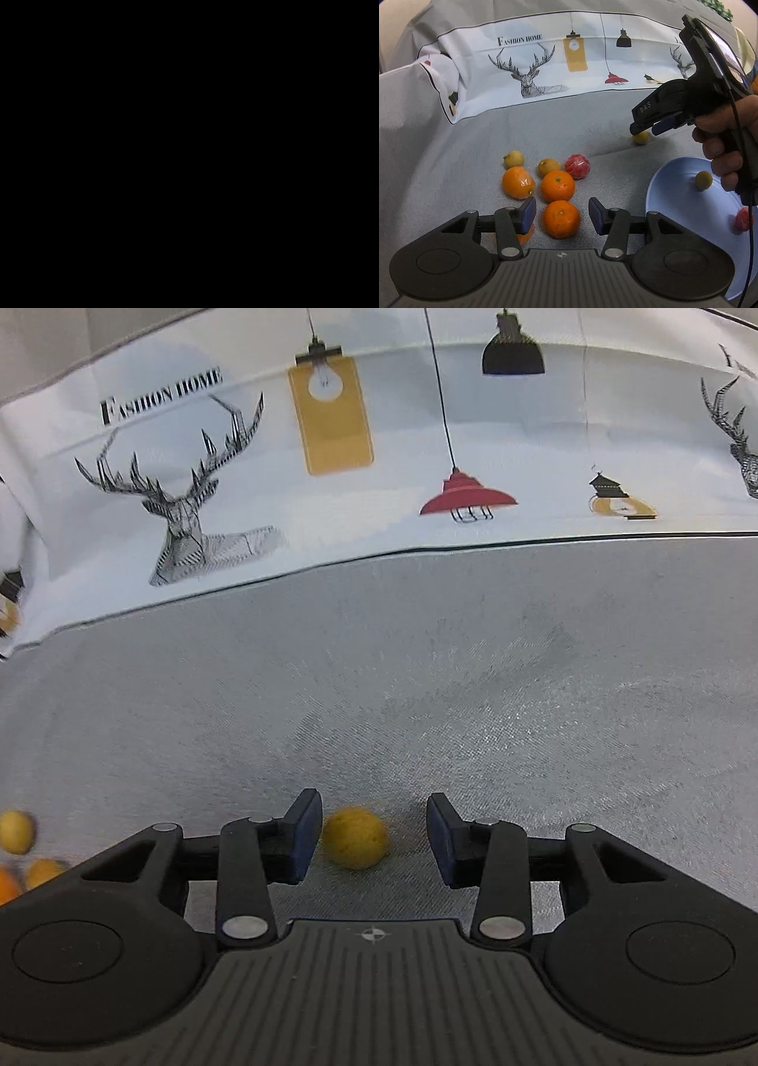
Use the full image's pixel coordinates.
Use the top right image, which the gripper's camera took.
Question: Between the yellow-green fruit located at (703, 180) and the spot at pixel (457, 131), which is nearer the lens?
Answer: yellow-green fruit located at (703, 180)

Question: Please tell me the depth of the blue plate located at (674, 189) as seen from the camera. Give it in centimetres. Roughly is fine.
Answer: 19

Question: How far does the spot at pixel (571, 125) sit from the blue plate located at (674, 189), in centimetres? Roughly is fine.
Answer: 20

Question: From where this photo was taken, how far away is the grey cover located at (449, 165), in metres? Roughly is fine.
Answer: 0.24

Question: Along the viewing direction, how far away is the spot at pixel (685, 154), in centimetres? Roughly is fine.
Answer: 25

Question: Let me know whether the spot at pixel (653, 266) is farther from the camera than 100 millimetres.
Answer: nope

